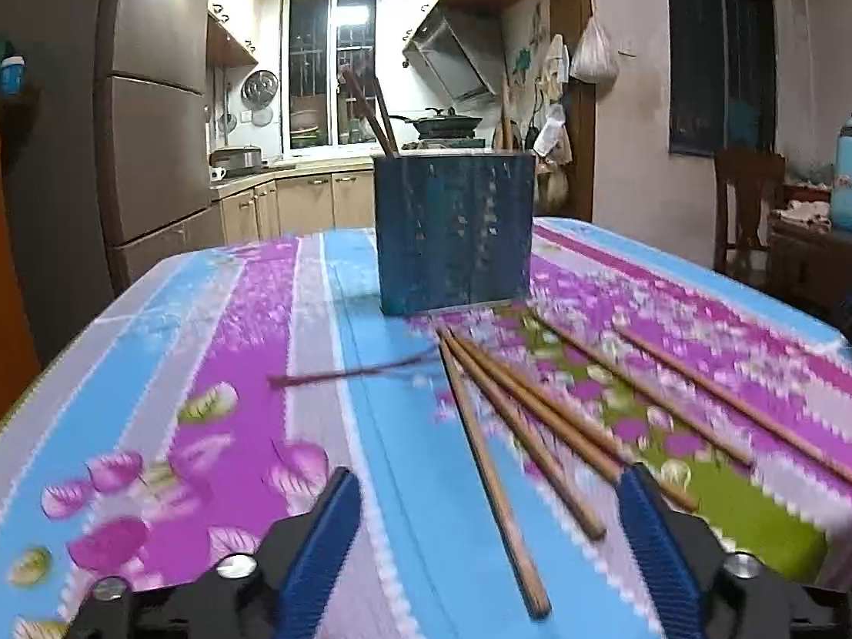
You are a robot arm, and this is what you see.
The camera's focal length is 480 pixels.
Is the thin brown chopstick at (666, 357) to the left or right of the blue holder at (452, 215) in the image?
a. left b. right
b
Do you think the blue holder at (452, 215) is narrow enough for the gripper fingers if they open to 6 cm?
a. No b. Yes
a
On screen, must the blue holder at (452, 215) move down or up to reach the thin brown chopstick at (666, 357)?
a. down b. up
a
